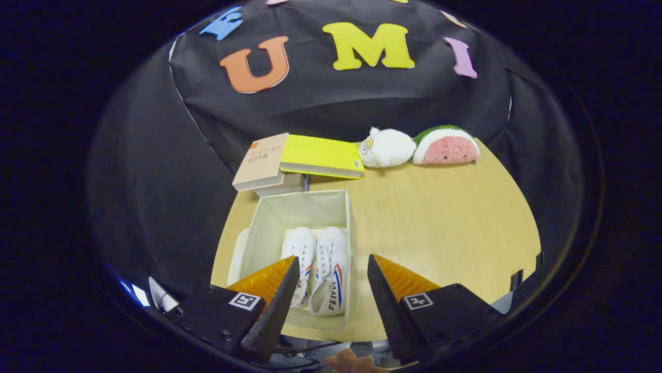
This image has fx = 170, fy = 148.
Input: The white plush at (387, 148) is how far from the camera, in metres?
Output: About 0.484 metres from the camera.
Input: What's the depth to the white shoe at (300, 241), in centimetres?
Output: The camera is 35.7 centimetres from the white shoe at (300, 241).
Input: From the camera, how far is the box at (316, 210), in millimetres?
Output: 360 millimetres from the camera.
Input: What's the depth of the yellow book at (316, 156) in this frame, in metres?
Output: Estimated at 0.498 metres.
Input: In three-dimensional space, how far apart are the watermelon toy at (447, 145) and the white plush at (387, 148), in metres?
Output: Looks like 0.210 metres.
